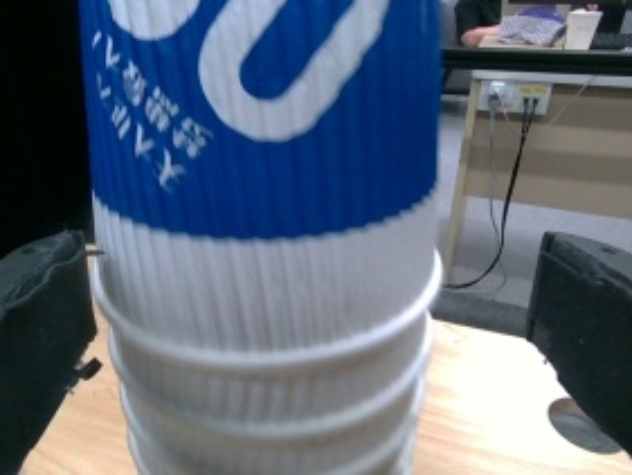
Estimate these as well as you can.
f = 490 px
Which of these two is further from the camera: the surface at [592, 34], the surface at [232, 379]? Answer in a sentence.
My answer is the surface at [592, 34].
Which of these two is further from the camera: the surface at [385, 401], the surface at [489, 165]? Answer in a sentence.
My answer is the surface at [489, 165].
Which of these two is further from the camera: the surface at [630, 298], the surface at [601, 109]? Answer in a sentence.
My answer is the surface at [601, 109].
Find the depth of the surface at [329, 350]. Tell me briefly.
Around 93 mm.
